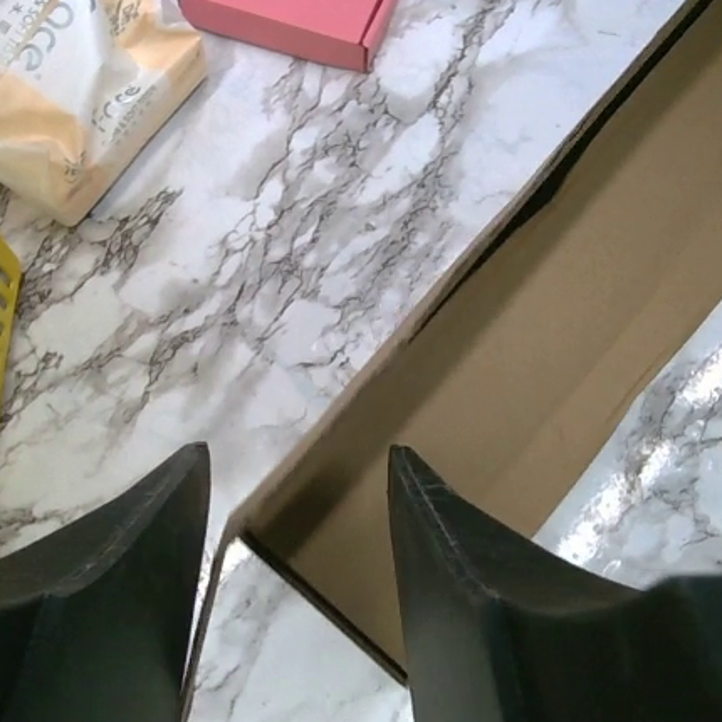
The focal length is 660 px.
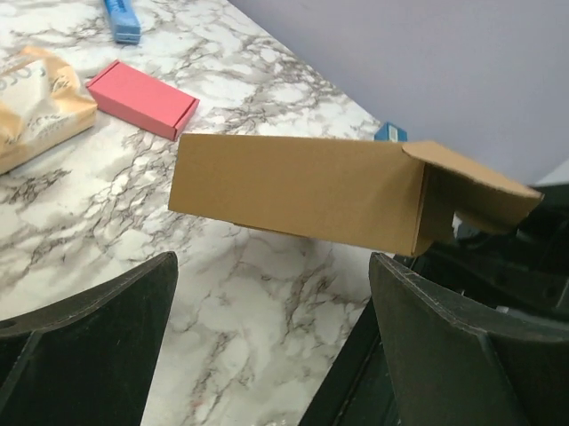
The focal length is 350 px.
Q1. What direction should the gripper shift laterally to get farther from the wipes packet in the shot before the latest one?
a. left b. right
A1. b

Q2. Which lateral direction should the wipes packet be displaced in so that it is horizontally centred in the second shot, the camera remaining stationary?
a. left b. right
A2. b

